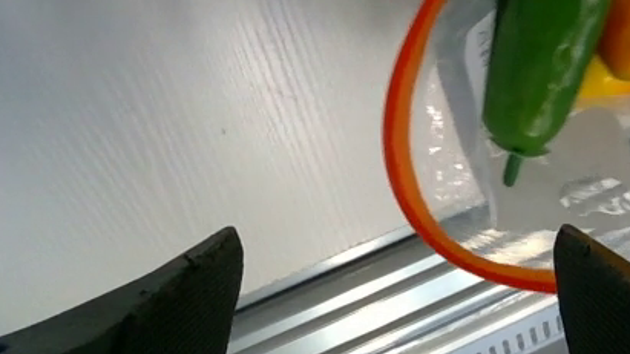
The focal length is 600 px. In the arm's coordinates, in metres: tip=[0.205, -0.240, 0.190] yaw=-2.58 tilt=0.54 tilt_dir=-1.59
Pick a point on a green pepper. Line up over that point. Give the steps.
Green pepper: at (554, 13)
Spot straight below the gripper: (286, 55)
Gap right in the image ≈ 0.067 m
Gap up in the image ≈ 0.041 m
Image right, in the arm's axes = (cos(yaw), sin(yaw)) = (cos(-2.58), sin(-2.58)) = (-0.846, -0.533)
Image up, in the arm's axes = (-sin(yaw), cos(yaw)) = (0.533, -0.846)
Move = gap right × image right + gap up × image up = 0.067 × (-0.846, -0.533) + 0.041 × (0.533, -0.846) = (-0.035, -0.070) m
Goal = tip + move = (0.205, -0.240) + (-0.035, -0.070) = (0.170, -0.310) m
Distance to move = √((-0.035)² + (-0.070)²) = 0.078 m
Lined up to begin with (within 0.02 m)? 0.078 ≥ 0.02, so no
